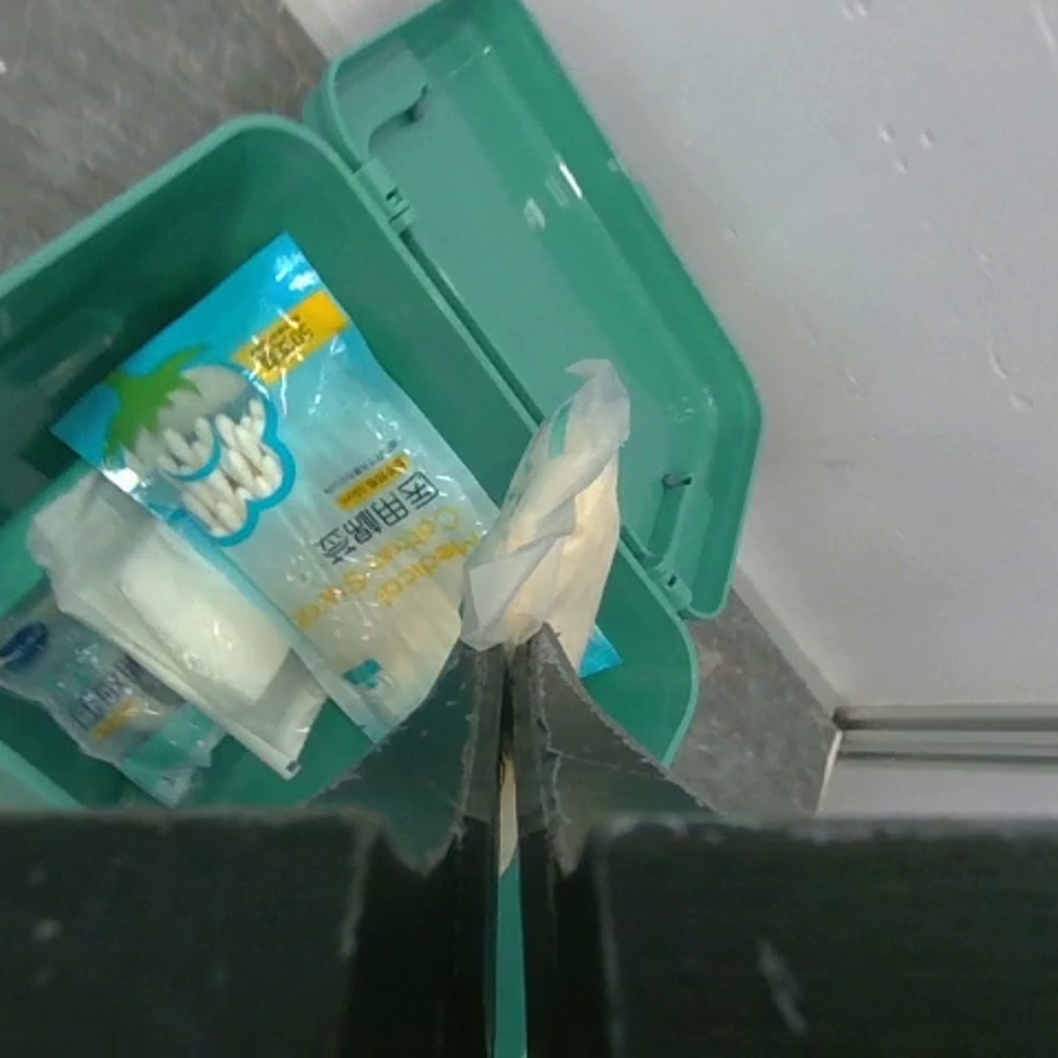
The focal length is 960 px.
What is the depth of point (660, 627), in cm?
31.1
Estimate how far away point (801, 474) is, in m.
0.500
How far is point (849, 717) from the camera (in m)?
0.627
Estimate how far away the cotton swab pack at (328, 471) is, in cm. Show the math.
True size ≈ 7.7 cm
Edge pixels: (233, 567), (404, 396)
Size in pixels = √((404 − 233)² + (567 − 396)²) = 242 px
Depth = focal length × true size / size in pixels = 960 × 7.7 / 242 = 30.5 cm
